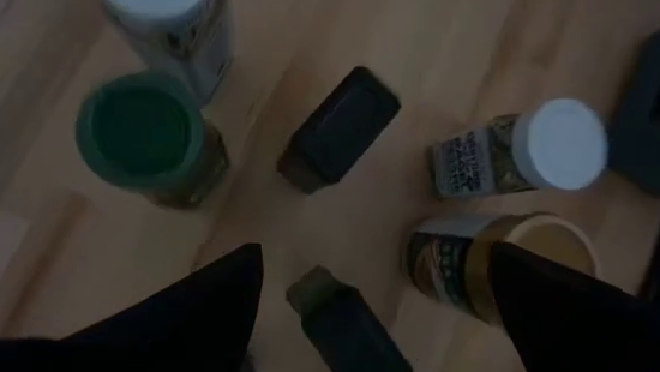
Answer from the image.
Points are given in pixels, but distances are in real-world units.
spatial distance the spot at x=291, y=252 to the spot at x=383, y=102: 12 centimetres
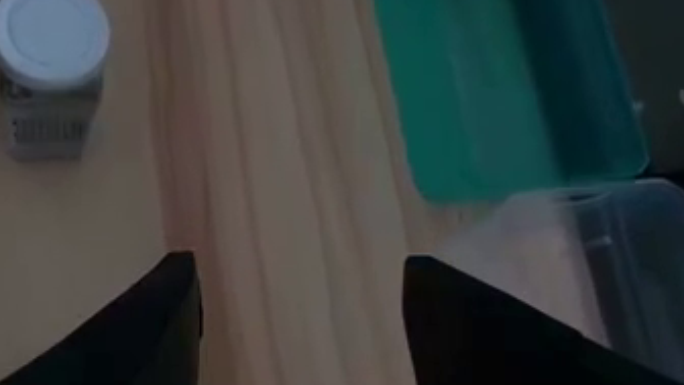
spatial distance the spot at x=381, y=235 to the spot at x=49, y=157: 19 centimetres
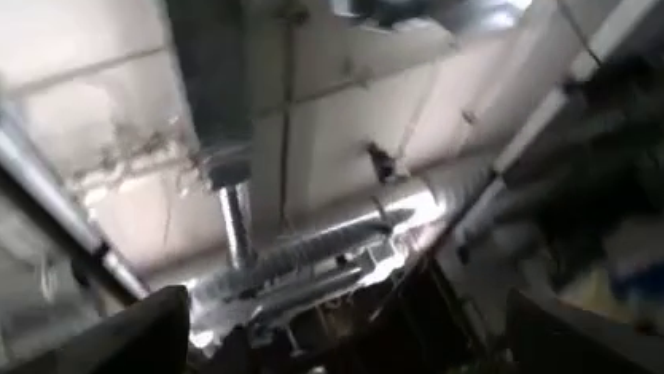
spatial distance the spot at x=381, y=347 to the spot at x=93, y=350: 462 centimetres
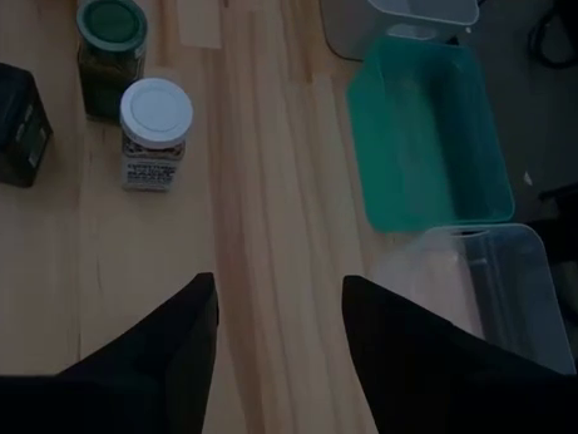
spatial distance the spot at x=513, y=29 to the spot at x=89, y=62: 229 centimetres
